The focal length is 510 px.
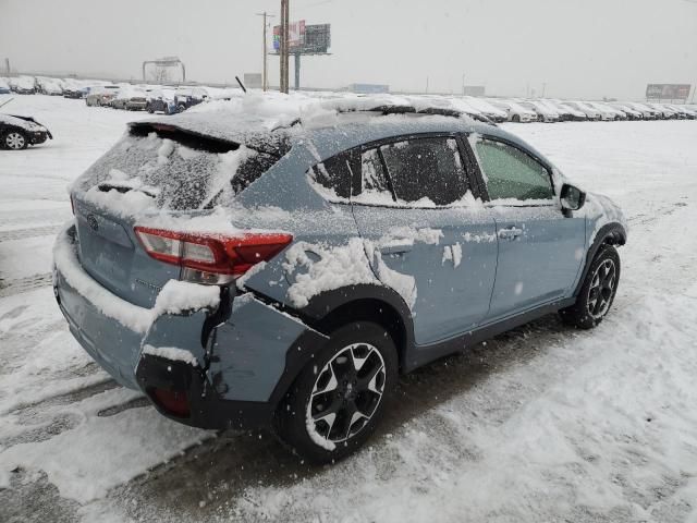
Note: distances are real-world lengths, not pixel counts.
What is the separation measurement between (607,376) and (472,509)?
67.1 inches

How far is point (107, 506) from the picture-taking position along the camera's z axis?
2209 mm

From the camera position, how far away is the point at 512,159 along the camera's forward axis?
135 inches

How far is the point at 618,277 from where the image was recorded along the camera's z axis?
14.5 ft

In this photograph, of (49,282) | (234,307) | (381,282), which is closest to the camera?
(234,307)

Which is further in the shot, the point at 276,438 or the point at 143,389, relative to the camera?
the point at 276,438

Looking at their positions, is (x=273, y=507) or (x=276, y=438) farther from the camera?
(x=276, y=438)

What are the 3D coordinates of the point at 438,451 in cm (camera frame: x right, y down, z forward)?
(47, 100, 265)

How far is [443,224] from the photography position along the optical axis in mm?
2711

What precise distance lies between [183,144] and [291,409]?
1332 mm

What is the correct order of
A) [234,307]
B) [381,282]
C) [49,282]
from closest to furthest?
[234,307] < [381,282] < [49,282]

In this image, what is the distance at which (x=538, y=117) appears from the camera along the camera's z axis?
33.9 meters

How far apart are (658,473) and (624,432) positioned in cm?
33

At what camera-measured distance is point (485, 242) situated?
9.59 ft

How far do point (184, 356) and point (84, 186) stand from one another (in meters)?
1.23

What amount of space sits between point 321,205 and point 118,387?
1851 mm

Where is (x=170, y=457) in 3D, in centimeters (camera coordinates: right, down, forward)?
(-89, 97, 251)

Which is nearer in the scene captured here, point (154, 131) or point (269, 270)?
point (269, 270)

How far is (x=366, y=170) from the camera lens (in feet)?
8.16

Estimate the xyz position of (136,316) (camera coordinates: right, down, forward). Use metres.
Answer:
(-0.88, 0.23, 2.09)

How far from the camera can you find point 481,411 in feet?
9.93

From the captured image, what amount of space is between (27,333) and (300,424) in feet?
8.45

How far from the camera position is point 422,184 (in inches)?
107
